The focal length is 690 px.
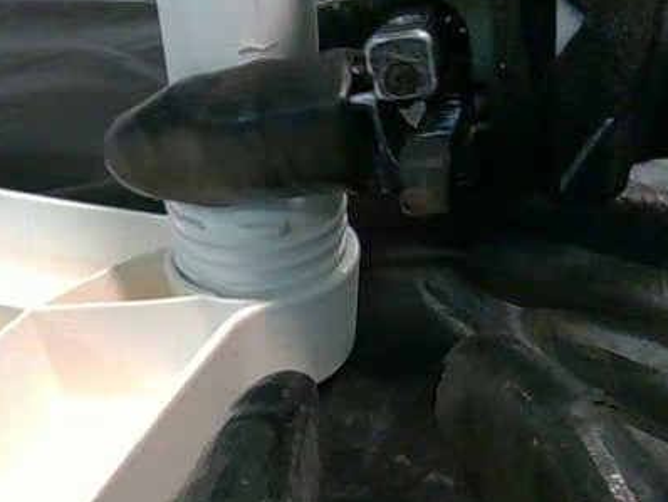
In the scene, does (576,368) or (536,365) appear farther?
(576,368)

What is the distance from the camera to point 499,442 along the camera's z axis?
0.258 ft

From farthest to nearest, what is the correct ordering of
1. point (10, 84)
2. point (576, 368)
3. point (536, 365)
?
point (10, 84) → point (576, 368) → point (536, 365)

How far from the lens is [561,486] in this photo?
63 millimetres

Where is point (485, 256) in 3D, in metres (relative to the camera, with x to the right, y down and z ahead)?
(0.046, 0.002, 0.206)

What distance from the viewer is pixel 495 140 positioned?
0.413 ft

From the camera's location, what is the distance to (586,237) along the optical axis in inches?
8.28

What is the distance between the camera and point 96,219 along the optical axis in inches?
7.20

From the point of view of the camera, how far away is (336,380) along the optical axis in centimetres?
17.0

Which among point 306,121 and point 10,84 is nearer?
point 306,121

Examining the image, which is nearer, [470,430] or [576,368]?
[470,430]

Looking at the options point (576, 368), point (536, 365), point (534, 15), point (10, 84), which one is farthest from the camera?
point (10, 84)

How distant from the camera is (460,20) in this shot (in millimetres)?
122

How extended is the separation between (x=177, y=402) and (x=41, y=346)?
4.8 cm

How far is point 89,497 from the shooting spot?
9.9cm

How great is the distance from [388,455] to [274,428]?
7.8 centimetres

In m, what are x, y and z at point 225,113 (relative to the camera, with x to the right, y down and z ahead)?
(-0.020, -0.025, 0.128)

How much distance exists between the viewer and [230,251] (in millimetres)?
147

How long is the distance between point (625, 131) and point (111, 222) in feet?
0.41

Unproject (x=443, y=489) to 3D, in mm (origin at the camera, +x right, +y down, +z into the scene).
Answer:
(23, 50, 139)

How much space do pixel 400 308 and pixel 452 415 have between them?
89mm

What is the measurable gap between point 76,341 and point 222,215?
4.5cm

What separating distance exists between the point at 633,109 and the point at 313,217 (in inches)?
2.57
